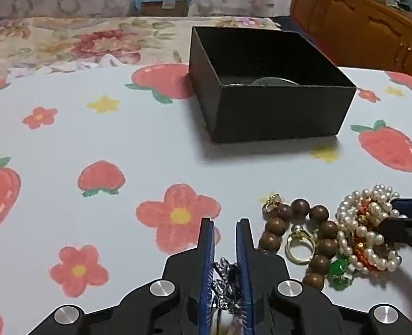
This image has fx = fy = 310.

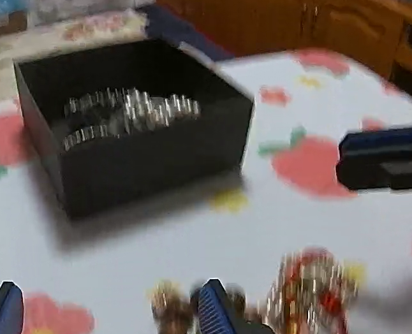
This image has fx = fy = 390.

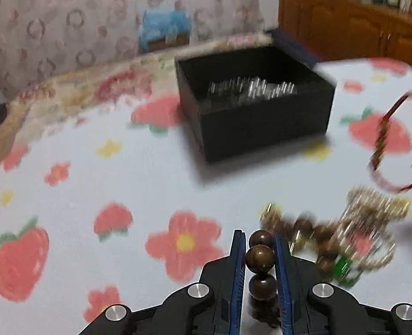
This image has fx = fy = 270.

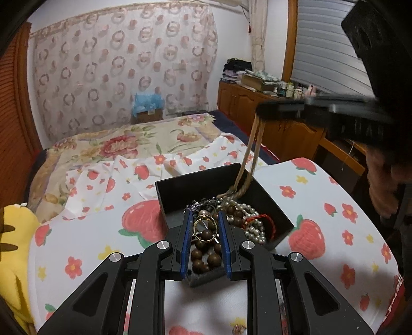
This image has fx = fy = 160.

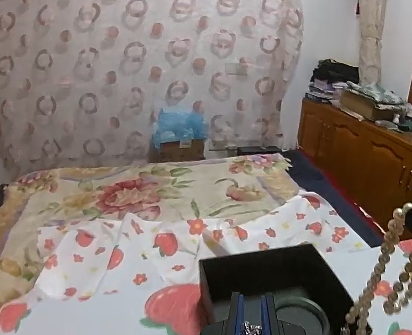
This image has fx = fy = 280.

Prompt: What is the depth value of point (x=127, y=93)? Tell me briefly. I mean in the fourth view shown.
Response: About 59.6 inches from the camera.

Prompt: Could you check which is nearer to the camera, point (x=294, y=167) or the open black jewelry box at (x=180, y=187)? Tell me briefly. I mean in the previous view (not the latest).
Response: Looks like the open black jewelry box at (x=180, y=187).

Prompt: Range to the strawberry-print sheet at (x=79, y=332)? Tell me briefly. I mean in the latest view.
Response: About 9.5 inches.

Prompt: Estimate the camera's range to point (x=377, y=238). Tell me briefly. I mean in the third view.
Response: Maybe 6.4 inches.

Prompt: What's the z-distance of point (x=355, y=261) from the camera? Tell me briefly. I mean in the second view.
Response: Close to 9.0 inches.

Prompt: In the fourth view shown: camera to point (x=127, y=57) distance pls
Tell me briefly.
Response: 48.7 inches or so.

